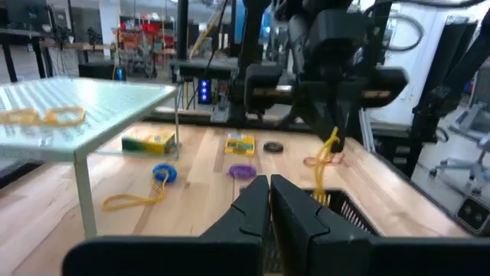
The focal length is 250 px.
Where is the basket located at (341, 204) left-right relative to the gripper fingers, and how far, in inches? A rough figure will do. 5 inches right
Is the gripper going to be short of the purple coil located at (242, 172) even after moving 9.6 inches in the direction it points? yes
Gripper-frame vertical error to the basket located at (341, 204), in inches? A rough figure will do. 6 inches down
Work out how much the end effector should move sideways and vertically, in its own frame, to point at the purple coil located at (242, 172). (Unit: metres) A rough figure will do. 0.02 metres left and 0.18 metres down
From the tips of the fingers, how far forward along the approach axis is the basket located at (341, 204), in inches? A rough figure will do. 8 inches
